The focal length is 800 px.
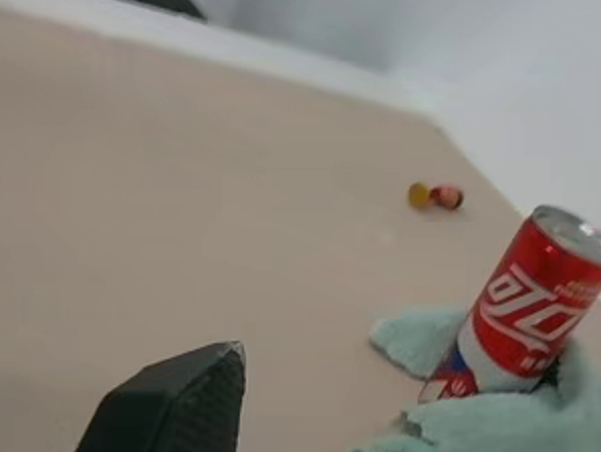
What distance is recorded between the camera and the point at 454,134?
912 mm

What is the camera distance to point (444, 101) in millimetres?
936

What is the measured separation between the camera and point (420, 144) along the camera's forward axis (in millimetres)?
858

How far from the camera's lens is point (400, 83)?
39.72 inches

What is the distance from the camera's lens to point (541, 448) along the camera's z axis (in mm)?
400

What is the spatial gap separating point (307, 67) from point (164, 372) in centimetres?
85.0

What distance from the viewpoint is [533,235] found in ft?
1.332

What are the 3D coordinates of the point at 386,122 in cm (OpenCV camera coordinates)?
(9.6, -11.3, 87.7)

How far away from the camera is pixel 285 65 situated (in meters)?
0.895

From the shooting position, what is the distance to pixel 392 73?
1.027m

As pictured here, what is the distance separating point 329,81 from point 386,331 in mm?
464

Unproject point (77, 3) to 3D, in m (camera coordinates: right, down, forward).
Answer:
(-0.210, -0.212, 0.801)

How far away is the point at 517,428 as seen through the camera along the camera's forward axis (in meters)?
0.407

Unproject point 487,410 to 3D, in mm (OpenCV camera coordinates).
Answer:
(101, 100, 418)
